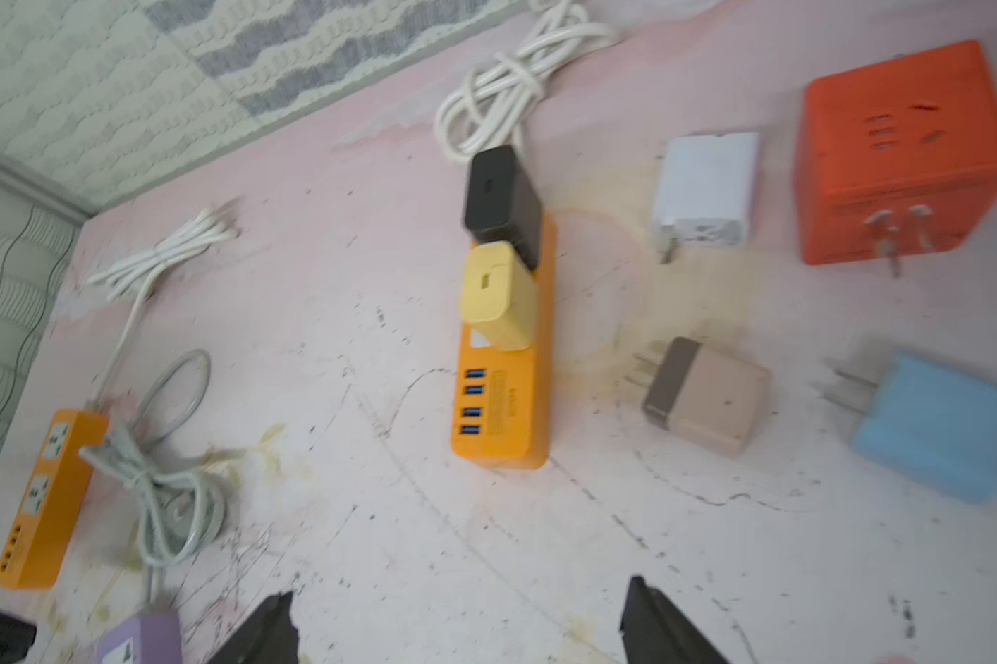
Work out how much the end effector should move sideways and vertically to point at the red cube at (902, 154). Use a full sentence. The horizontal and vertical correction to target the red cube at (902, 154) is 0.177 m right and 0.069 m up.
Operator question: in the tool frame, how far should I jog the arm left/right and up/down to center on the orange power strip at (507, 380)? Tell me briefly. It's 0.027 m right and 0.047 m down.
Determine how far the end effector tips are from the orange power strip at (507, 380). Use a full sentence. The orange power strip at (507, 380) lies roughly 0.180 m from the fingertips.
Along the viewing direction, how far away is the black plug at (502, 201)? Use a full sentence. Judging by eye, the black plug at (502, 201) is 0.249 m from the camera.
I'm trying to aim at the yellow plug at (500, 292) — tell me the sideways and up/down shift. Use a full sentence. Centering the claw on the yellow plug at (500, 292) means moving it 0.021 m right and 0.005 m up.
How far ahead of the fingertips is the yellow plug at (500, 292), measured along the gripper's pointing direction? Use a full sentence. Depth-wise, along the approach, the yellow plug at (500, 292) lies in front of the fingers by 0.164 m.
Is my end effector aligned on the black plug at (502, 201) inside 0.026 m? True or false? False.
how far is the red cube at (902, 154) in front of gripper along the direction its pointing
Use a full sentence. Measured along the approach axis, the fingertips are short of the red cube at (902, 154) by 0.140 m.
